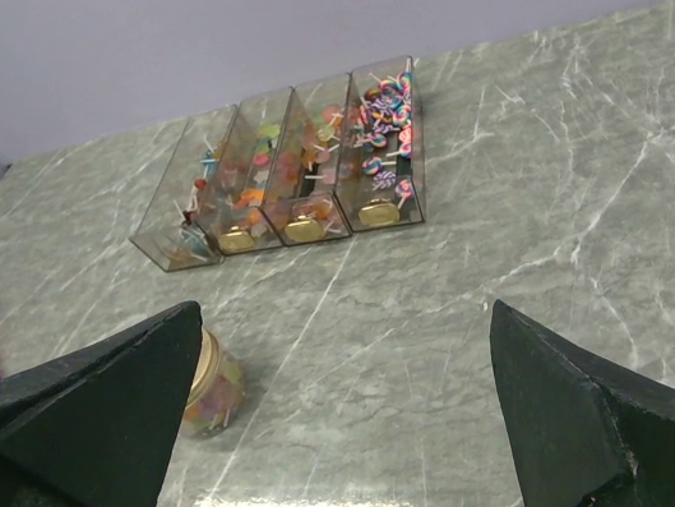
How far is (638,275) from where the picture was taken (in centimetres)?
39.7

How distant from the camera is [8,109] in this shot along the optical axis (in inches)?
34.94

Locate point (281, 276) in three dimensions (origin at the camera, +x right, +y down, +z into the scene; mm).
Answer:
(-59, 24, 538)

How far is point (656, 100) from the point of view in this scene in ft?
1.661

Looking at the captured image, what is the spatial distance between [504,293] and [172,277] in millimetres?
377

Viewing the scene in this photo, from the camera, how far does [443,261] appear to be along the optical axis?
0.476 m

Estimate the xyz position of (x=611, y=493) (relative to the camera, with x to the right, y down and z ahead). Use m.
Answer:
(0.042, 0.037, 0.074)

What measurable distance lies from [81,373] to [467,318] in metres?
0.374

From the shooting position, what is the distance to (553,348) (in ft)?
0.338

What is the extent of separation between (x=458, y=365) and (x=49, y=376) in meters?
0.356

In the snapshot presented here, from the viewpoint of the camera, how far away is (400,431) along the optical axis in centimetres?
38.9

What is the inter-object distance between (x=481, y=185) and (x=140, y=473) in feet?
1.525

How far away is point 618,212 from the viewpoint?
0.440m

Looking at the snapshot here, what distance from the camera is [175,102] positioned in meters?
0.827

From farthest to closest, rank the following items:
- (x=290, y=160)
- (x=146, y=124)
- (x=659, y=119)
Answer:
(x=146, y=124), (x=290, y=160), (x=659, y=119)

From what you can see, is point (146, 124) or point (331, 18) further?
point (146, 124)

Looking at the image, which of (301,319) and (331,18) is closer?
(301,319)

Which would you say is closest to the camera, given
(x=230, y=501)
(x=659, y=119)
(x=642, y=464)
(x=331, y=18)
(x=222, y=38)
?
(x=642, y=464)

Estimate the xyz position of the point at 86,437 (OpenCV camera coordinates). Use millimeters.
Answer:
(-45, 33, 91)

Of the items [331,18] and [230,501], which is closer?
[230,501]

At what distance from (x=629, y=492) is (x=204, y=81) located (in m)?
0.819

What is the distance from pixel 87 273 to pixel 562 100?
0.620 meters

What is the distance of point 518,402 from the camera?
0.119 metres
